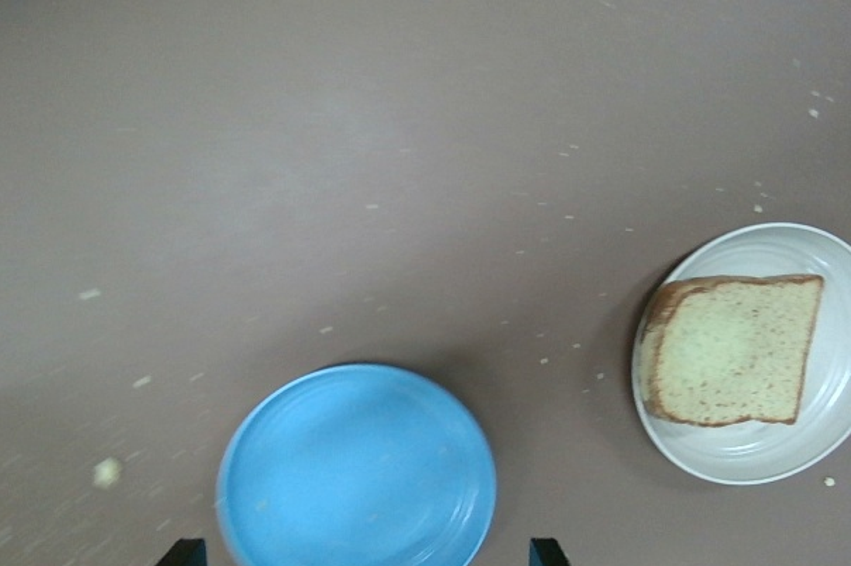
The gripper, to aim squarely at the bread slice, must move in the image up.
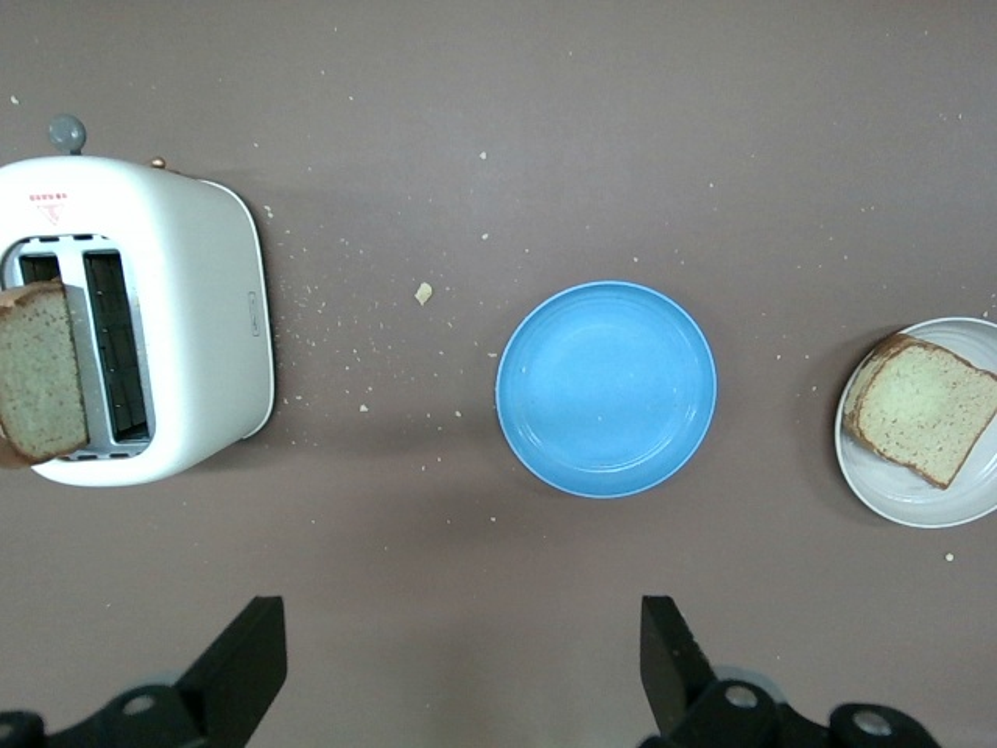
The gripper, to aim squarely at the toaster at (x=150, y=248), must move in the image up.
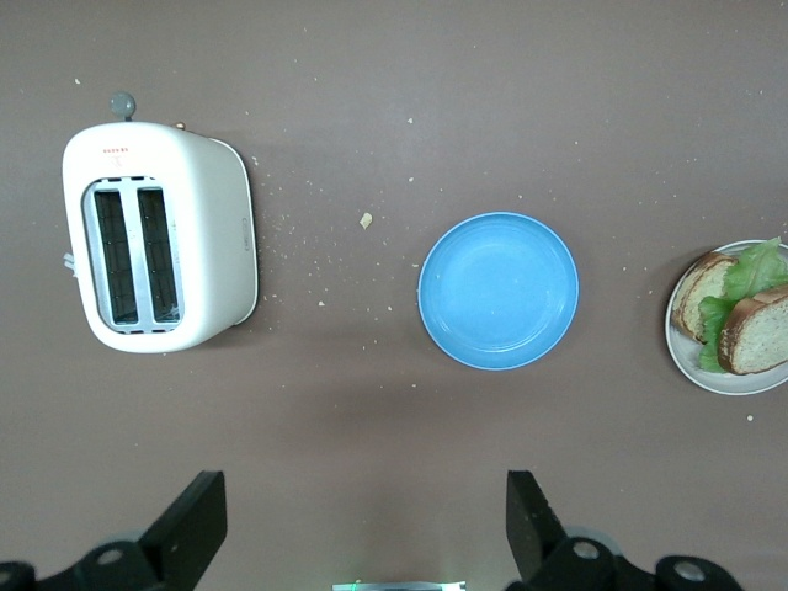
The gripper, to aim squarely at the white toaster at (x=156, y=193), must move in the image up.
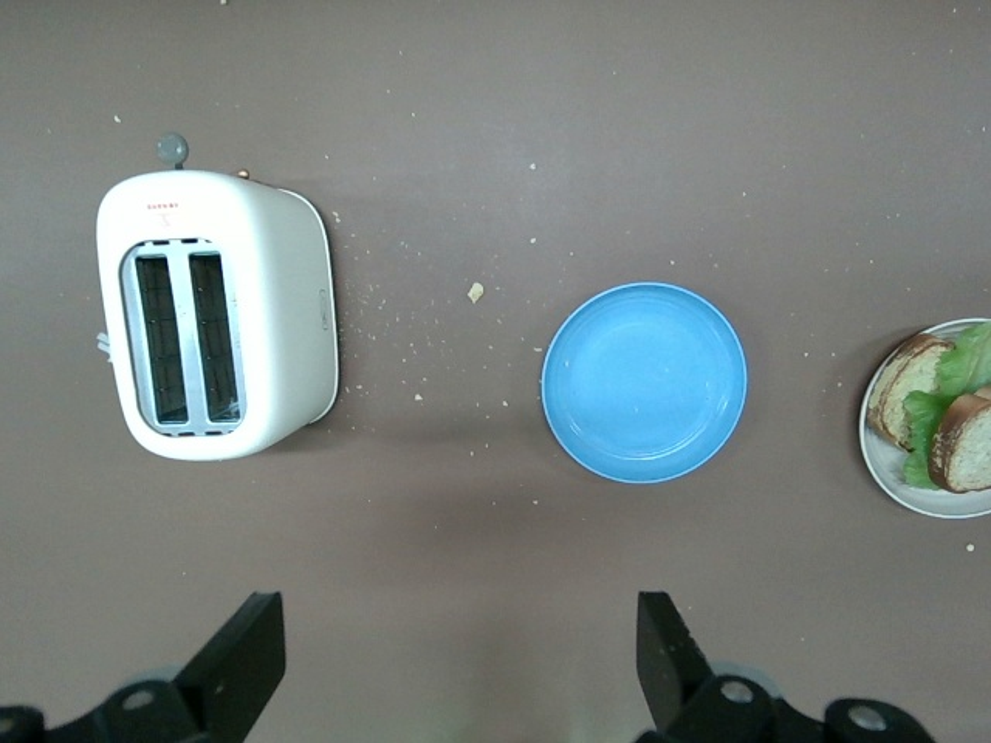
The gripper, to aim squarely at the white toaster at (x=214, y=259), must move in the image up.
